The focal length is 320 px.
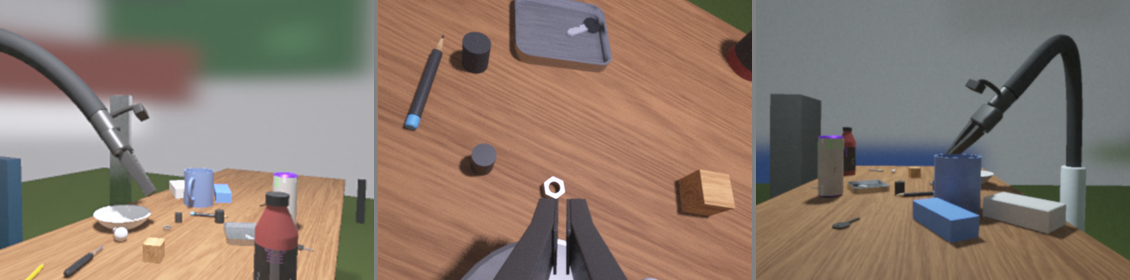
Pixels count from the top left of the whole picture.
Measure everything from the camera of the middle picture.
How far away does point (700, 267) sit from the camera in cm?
28.4

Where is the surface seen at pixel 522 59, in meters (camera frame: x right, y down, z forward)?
(-0.042, -0.080, 0.316)

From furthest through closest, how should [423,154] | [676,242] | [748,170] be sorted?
[748,170] → [676,242] → [423,154]

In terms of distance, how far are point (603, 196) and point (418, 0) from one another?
259 mm

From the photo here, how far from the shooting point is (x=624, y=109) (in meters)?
0.33

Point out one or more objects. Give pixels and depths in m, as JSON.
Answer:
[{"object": "cube", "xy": [706, 192], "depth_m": 0.280}, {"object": "nut", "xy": [557, 184], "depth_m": 0.271}, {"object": "pen", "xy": [425, 87], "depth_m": 0.266}, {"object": "key", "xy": [586, 26], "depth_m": 0.358}, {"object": "cylinder", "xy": [482, 159], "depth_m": 0.241}, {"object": "cap", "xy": [476, 52], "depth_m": 0.272}]

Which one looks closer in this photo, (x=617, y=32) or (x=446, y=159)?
(x=446, y=159)

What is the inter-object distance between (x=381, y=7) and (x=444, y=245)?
22.5cm

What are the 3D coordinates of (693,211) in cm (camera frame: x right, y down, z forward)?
(12.0, 6.6, 29.8)

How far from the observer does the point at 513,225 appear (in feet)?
0.82

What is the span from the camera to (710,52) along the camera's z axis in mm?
418

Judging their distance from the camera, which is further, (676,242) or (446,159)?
(676,242)

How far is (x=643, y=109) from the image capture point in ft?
1.12

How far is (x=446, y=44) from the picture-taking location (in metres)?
0.30

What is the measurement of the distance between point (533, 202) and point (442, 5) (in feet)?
0.71

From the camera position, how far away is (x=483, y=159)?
241 millimetres

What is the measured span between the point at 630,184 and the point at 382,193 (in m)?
0.20

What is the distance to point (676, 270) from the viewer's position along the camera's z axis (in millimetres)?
276
